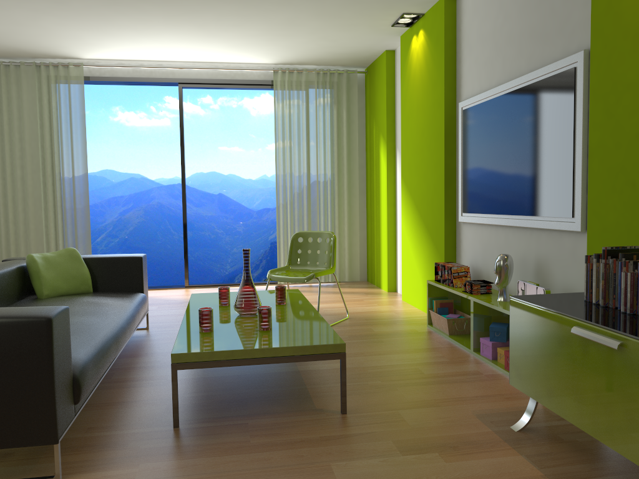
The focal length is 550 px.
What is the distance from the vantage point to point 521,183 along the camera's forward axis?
136 inches

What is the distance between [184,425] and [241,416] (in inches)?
10.5

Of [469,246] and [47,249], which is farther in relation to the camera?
[47,249]

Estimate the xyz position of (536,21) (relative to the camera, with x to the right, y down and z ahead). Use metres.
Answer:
(1.30, -1.30, 3.30)

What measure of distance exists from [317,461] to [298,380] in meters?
1.00

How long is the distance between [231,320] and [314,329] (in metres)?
0.55

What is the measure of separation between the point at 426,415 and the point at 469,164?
218 cm

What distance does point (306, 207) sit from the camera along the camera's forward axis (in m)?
6.67

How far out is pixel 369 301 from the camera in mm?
5599

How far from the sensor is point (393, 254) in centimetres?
612

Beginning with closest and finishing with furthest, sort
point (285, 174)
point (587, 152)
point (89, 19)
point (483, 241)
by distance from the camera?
point (587, 152) < point (483, 241) < point (89, 19) < point (285, 174)

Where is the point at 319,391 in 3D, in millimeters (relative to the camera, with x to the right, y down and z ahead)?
(-2, 819, 2971)

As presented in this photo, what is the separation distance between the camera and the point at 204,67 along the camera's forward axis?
6.37 m

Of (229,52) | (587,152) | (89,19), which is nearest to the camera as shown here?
(587,152)

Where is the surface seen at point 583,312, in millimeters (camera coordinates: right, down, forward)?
(1015, 280, 2131)

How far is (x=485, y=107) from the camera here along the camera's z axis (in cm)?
391

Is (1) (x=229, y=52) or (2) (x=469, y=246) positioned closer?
(2) (x=469, y=246)

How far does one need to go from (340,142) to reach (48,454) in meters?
5.10

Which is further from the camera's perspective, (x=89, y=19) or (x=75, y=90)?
(x=75, y=90)

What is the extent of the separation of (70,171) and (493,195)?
4691mm

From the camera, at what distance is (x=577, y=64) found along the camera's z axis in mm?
2903

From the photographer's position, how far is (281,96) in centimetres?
654

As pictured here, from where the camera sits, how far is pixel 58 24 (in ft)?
16.2
